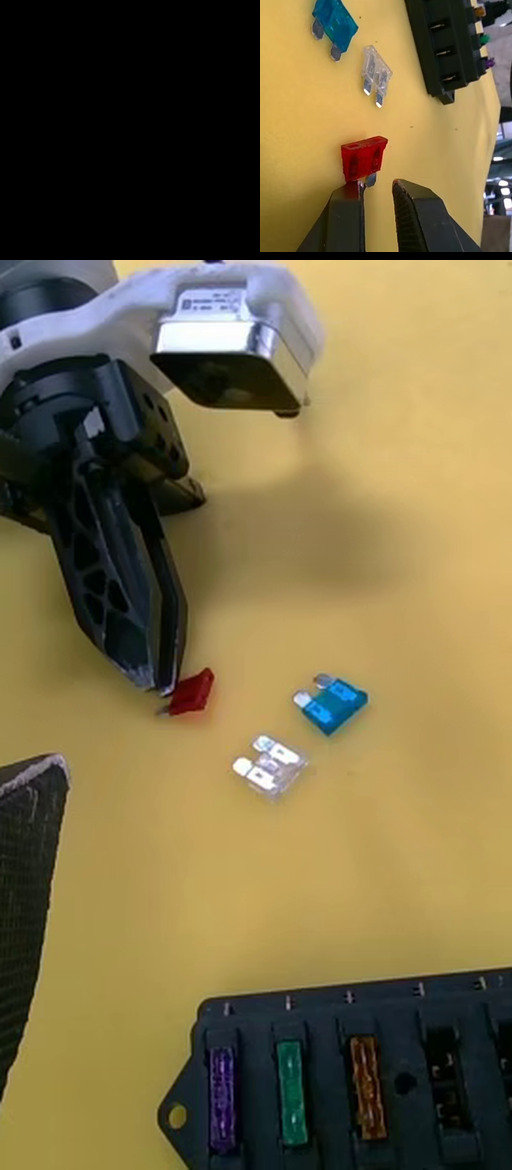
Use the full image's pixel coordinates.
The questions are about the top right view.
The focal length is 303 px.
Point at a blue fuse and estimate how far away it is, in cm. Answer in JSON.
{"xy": [334, 27], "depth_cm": 10.3}
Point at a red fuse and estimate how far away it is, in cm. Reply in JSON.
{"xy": [364, 158], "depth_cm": 10.2}
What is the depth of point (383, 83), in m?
0.129
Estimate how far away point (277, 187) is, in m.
0.076
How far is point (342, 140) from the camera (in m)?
0.103
